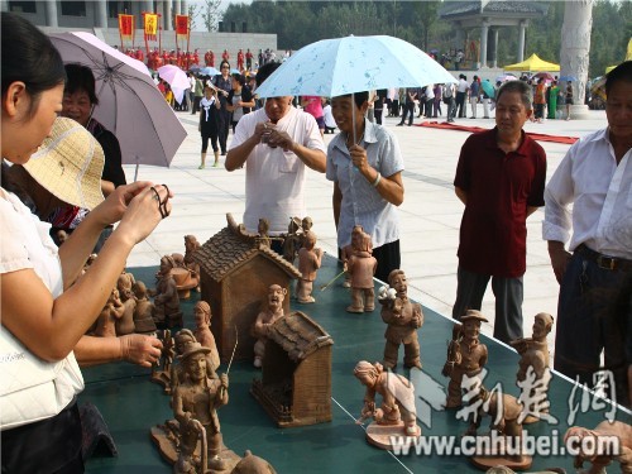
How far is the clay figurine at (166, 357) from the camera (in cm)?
207.2
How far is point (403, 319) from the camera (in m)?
2.115
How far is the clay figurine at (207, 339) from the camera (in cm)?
199.7
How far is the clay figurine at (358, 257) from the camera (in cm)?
270.7
